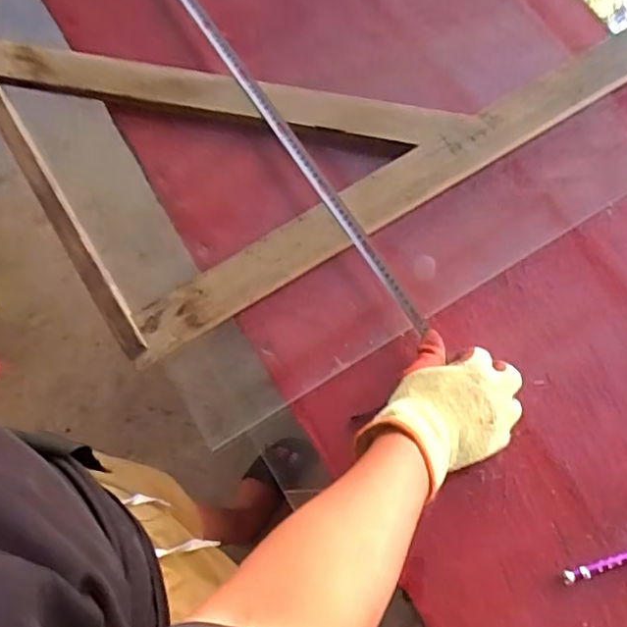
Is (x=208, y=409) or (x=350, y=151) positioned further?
(x=350, y=151)

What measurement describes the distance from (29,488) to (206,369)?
32.5 cm

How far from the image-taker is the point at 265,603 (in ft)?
1.07

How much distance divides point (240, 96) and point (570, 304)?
48.9 cm

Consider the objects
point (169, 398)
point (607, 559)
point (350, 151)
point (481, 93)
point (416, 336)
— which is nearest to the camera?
point (607, 559)

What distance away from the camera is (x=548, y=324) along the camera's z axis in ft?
2.17

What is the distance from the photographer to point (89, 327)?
1719 millimetres

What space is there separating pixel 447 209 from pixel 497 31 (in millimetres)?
306

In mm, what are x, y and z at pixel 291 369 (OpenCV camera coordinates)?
(-22, 68, 680)

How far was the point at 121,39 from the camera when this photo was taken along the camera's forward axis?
1.19 metres

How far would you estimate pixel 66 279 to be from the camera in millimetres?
1782

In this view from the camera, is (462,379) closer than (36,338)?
Yes

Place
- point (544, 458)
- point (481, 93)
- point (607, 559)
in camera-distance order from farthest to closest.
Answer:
point (481, 93) → point (544, 458) → point (607, 559)

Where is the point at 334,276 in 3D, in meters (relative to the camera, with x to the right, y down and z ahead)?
(0.029, -0.040, 0.721)

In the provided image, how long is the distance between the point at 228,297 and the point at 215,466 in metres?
0.90

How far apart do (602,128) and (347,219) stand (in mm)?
345

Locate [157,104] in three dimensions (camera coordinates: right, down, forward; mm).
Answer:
(-193, -259, 850)

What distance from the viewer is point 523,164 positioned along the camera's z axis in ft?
2.43

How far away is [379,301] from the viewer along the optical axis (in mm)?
689

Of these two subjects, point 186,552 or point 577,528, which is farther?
point 186,552

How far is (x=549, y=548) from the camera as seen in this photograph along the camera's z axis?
0.55 m

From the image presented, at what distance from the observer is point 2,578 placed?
26.5 cm

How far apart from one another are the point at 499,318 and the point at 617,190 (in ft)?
0.72
